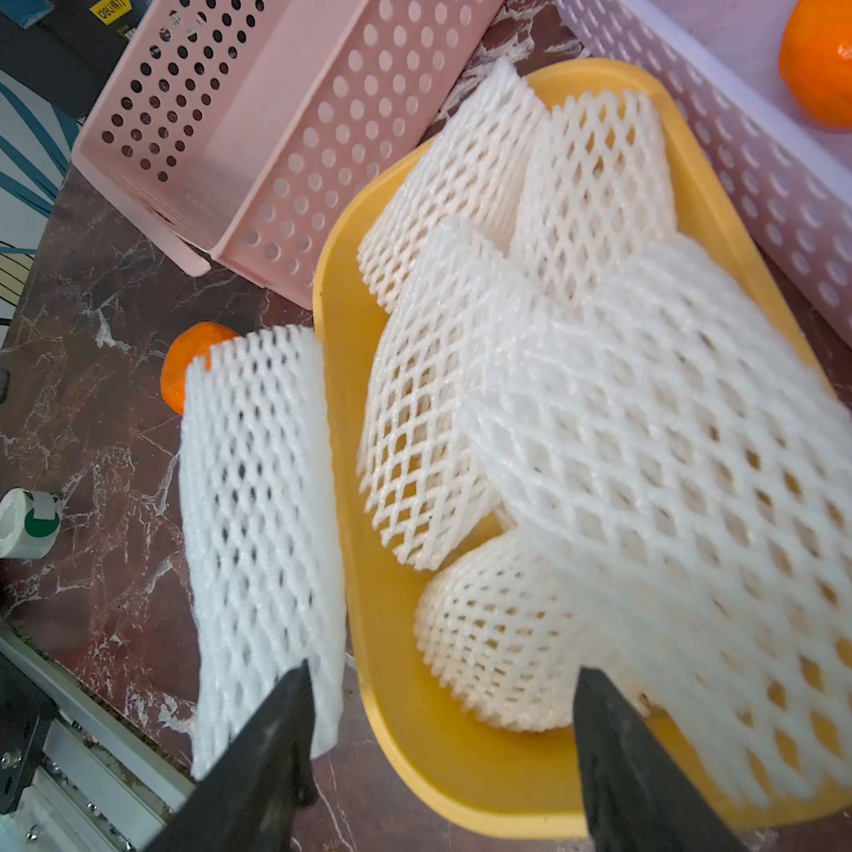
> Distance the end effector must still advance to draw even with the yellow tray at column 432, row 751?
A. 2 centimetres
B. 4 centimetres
B
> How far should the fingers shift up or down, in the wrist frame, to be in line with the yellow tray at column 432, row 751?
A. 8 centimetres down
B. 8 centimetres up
A
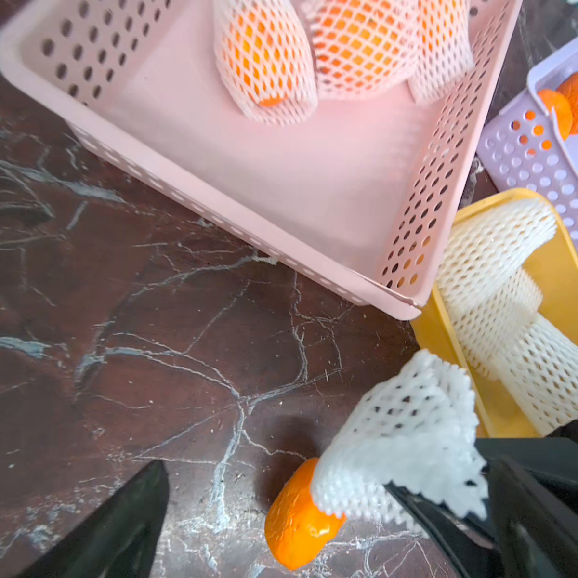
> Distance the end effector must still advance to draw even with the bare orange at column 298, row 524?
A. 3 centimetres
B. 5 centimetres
B
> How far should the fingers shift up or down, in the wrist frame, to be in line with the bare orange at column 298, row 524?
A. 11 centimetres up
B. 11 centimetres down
B
